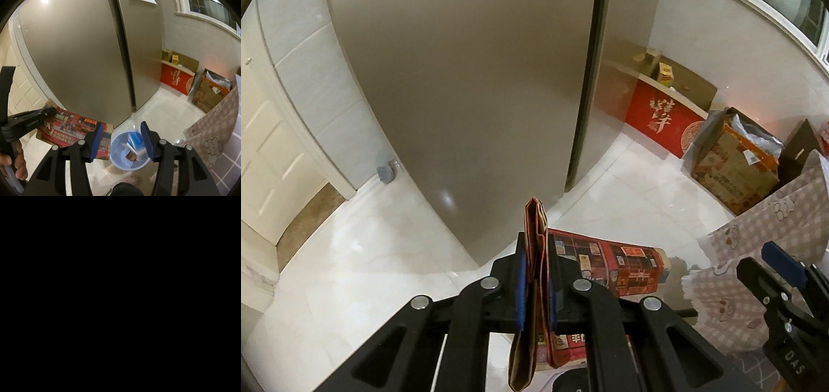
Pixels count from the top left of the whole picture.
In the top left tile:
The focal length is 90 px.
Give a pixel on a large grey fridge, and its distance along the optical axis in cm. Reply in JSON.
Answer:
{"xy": [84, 52], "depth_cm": 32.1}

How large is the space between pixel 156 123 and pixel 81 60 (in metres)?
0.799

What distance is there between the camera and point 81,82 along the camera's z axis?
0.387 metres

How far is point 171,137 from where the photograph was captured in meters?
0.697

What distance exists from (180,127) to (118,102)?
0.650 meters

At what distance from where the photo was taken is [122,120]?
838 millimetres

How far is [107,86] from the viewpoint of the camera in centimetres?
50.6

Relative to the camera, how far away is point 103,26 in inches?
11.81

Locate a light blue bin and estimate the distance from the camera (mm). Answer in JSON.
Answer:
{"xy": [119, 156], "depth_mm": 604}

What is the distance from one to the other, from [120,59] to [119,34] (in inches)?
5.78

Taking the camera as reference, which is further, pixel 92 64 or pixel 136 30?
pixel 136 30

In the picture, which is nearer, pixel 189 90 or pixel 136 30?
pixel 136 30

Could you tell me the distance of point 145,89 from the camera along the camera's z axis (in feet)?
2.710

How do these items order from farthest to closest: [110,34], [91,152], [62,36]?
[110,34], [62,36], [91,152]

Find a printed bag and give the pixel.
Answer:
(211, 92)

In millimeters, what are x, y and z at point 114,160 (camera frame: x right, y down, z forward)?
(-36, 336, 448)

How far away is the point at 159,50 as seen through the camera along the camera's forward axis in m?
0.684

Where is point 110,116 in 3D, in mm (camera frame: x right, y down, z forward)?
(-72, 115, 677)

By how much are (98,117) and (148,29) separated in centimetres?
69.0

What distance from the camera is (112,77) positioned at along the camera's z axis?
495 millimetres
